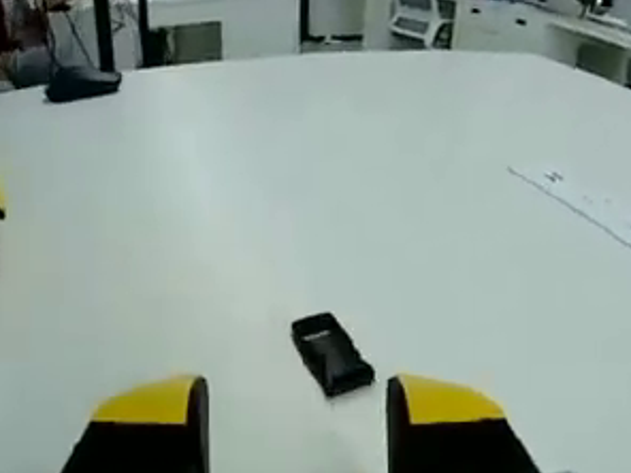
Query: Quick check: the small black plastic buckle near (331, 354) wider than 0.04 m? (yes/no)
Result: no
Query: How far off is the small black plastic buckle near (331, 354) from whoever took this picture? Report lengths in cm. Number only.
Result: 16.5
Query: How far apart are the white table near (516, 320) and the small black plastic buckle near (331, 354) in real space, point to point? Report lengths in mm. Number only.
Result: 93
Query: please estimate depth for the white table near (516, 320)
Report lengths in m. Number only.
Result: 0.189
